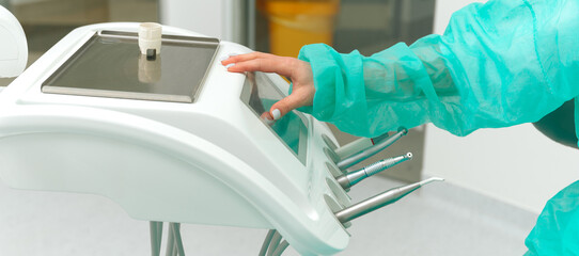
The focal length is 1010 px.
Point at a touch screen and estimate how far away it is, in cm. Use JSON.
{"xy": [284, 125], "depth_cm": 161.5}
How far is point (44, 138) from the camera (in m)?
1.354
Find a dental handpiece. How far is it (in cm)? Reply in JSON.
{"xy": [379, 201], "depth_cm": 147.2}
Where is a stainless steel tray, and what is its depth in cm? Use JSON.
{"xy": [134, 69], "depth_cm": 152.6}
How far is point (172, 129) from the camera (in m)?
1.353
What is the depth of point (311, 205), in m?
1.441
